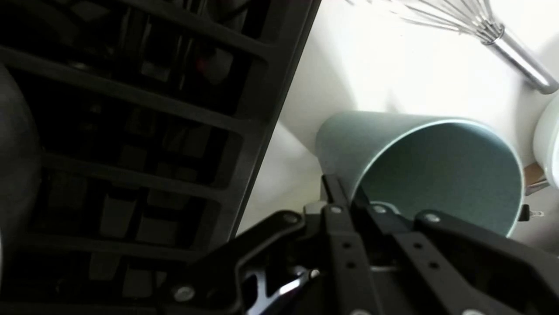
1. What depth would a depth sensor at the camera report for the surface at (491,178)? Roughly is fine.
174 mm.
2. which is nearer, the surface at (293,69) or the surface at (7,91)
The surface at (7,91).
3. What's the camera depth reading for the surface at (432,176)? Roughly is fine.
213 mm.
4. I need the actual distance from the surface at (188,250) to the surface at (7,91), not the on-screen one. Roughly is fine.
146 mm.
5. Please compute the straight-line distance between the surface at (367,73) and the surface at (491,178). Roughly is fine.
134 mm.
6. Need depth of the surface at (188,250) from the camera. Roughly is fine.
234 mm.
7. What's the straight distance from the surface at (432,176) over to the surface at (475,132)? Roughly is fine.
51 mm.
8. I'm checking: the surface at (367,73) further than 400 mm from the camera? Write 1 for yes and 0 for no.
0
